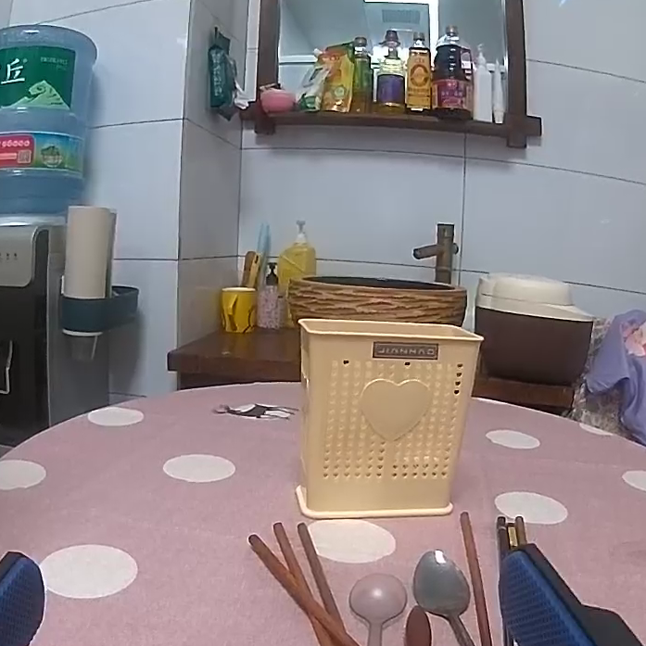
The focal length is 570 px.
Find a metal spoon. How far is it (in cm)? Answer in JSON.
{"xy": [442, 587], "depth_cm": 33.7}
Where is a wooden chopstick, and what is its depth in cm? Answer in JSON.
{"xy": [303, 600], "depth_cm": 33.8}
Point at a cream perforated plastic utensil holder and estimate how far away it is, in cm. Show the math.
Position in the image: (386, 386)
Edges: (302, 418), (465, 420)
Size in pixels = √((465 − 302)² + (420 − 418)²) = 163 px
True size ≈ 13.4 cm
Distance = focal length × true size ÷ size in pixels = 570 × 13.4 ÷ 163 = 46.9 cm
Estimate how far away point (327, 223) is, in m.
1.437
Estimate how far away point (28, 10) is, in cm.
107.3
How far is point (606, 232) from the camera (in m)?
1.265
